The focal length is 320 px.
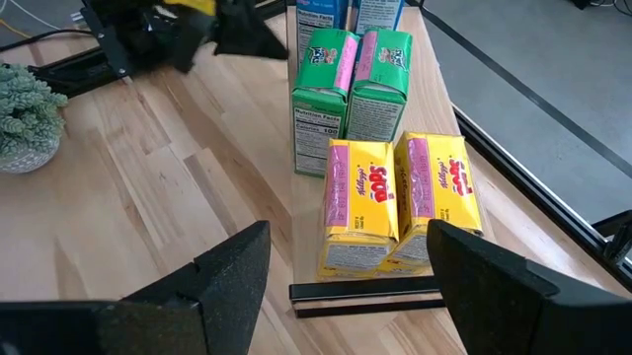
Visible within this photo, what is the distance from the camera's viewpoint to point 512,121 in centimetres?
170.3

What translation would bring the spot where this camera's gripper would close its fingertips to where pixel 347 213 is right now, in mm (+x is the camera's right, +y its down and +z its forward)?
(4, 2, 73)

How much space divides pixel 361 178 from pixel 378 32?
0.137 m

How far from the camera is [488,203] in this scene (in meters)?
0.493

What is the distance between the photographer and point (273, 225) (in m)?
0.463

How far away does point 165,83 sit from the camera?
582 millimetres

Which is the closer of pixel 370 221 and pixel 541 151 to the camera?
pixel 370 221

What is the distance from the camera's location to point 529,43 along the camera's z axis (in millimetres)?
2000

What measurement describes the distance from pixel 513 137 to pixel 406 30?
4.871 ft

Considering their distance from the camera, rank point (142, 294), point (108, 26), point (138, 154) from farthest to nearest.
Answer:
point (108, 26) → point (138, 154) → point (142, 294)

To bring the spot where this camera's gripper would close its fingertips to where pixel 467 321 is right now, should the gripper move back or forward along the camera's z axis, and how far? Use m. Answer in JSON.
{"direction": "back", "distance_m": 0.027}

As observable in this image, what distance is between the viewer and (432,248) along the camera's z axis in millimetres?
102

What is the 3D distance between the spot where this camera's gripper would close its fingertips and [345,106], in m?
0.139

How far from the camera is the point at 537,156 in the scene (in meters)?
1.601

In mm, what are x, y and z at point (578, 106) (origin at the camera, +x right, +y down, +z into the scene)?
(1434, -406, 1774)

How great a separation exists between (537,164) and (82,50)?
1.822 m

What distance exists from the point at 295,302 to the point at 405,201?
4.90 inches

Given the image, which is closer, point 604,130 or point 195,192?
point 195,192

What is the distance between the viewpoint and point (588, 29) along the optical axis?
208.0 cm

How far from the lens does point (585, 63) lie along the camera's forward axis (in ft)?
6.350

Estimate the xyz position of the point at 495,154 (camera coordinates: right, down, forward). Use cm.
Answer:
(28.2, -3.9, 52.0)

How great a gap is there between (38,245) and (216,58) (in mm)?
415

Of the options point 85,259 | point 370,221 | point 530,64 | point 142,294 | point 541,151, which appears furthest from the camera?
point 530,64

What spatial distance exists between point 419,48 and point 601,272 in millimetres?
409

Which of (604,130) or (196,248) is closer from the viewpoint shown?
(196,248)

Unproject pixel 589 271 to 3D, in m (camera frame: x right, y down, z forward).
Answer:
(0.379, 0.133, 0.450)

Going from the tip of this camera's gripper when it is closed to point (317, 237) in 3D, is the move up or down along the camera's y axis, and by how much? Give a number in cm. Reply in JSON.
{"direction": "down", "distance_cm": 3.7}
